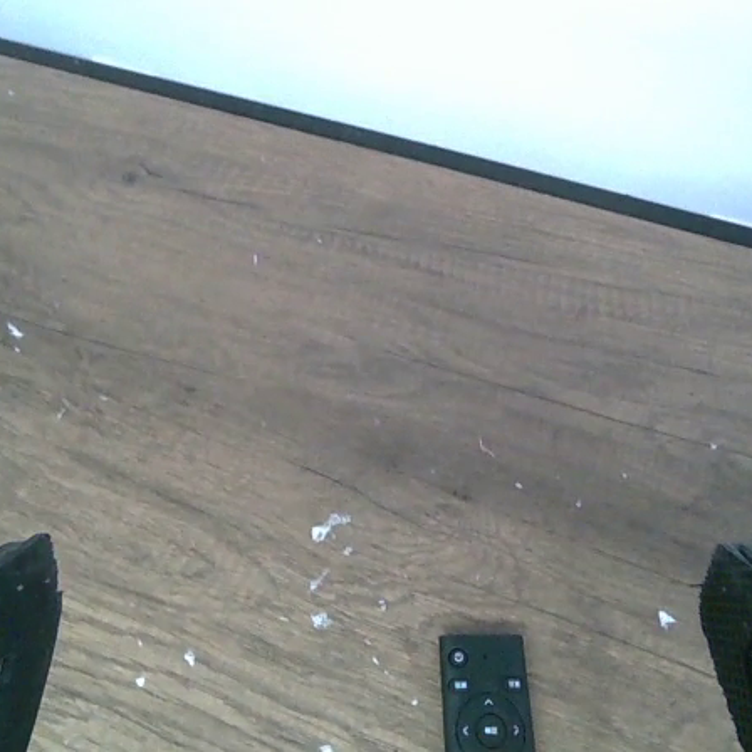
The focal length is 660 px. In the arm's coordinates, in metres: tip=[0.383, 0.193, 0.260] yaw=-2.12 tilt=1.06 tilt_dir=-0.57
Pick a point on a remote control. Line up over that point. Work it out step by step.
Remote control: at (485, 710)
Where the gripper would land: (372, 739)
Error right in the picture ≈ 0.050 m
Error up in the picture ≈ 0.011 m
Picture right, in the arm's axes = (cos(yaw), sin(yaw)) = (cos(-2.12), sin(-2.12)) = (-0.522, -0.853)
Picture up, in the arm's axes = (-sin(yaw), cos(yaw)) = (0.853, -0.522)
Move = error right · picture right + error up · picture up = 0.050 · (-0.522, -0.853) + 0.011 · (0.853, -0.522) = (-0.017, -0.048) m
Target = tip + move = (0.383, 0.193) + (-0.017, -0.048) = (0.366, 0.145) m
Length of the move = √((-0.017)² + (-0.048)²) = 0.051 m
Lined up already (within 0.02 m)? 0.051 ≥ 0.02, so no
